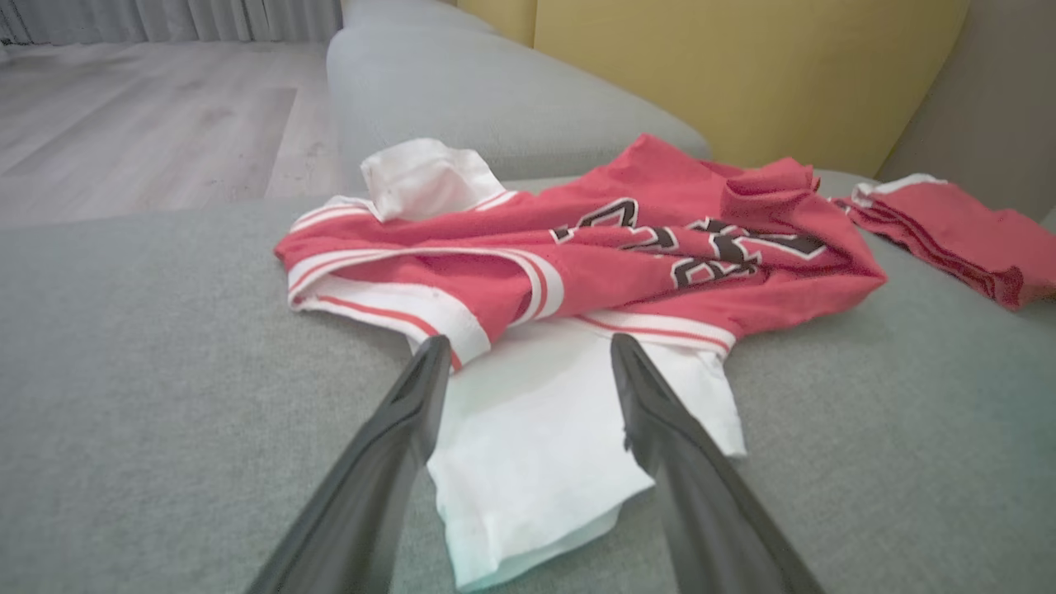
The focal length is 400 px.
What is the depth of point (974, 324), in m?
0.25
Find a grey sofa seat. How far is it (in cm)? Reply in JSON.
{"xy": [434, 79], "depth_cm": 66.9}
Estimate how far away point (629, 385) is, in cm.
8.9
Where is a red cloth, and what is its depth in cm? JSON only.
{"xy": [702, 248], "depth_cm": 22.8}
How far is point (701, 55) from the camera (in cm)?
72.1
